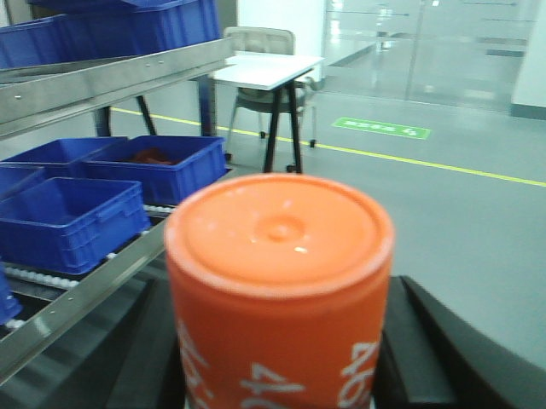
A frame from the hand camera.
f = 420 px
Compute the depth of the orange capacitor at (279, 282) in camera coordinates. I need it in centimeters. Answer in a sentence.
It's 7 cm away.

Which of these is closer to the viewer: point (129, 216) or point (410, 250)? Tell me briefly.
Point (129, 216), I think.

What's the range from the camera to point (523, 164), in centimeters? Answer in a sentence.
Its depth is about 281 cm.

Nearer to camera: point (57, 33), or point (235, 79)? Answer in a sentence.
Point (57, 33) sits closer.

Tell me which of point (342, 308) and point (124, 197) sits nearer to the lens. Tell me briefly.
Point (342, 308), it seems.

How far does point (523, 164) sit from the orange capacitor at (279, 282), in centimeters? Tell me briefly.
318 cm or so.

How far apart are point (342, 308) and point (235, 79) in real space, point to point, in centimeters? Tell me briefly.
Around 180 cm, point to point.

